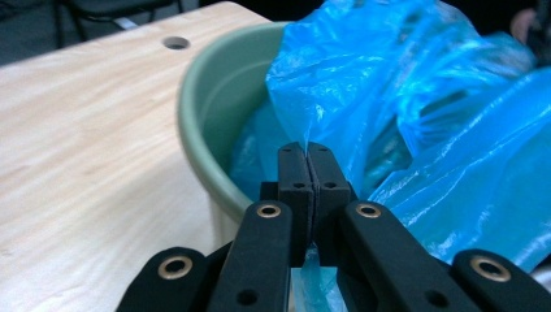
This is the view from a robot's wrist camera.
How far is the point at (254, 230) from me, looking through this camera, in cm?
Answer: 6.5 cm
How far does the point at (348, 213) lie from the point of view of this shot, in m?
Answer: 0.072 m
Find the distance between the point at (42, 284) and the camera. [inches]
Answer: 9.9 in
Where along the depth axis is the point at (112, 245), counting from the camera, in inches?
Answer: 11.1 in
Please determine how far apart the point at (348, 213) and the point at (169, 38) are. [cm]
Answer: 58.1 cm
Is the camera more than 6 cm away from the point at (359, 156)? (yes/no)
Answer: yes
